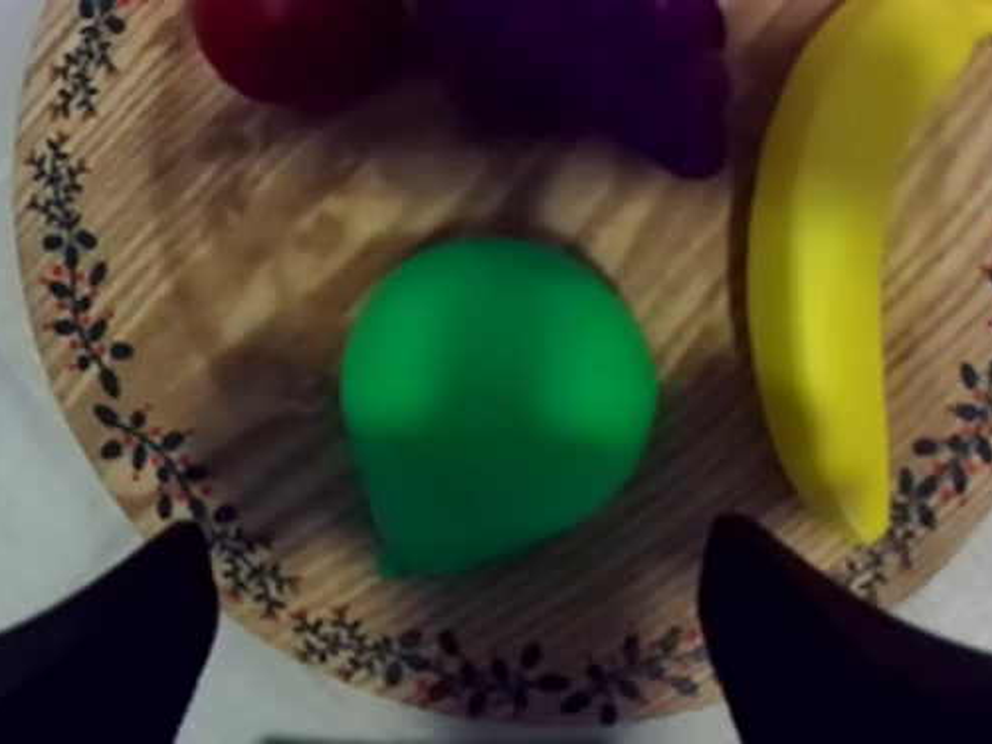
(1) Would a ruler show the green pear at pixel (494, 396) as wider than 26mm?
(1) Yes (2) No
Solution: 1
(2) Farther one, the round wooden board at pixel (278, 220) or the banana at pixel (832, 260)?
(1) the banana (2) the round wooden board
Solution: 2
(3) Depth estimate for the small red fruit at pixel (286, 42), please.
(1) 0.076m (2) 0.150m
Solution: 2
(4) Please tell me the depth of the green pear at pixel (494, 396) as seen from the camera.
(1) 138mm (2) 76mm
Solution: 1
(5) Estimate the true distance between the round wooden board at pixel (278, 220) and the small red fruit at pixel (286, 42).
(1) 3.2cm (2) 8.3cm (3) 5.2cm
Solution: 3
